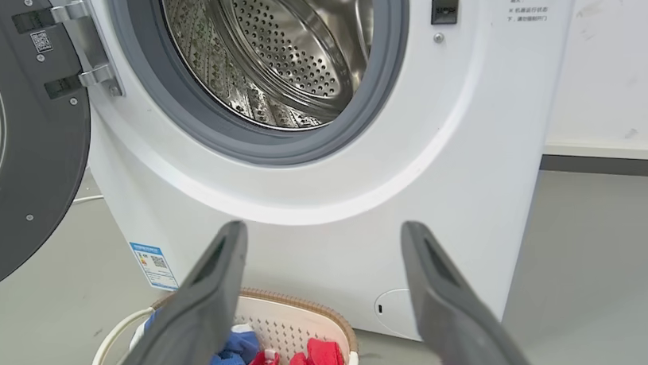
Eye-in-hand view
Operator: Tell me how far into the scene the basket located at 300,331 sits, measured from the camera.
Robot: Approximately 0.539 metres.
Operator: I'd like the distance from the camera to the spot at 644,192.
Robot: Approximately 0.881 metres.
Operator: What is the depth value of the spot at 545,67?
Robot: Approximately 0.338 metres.
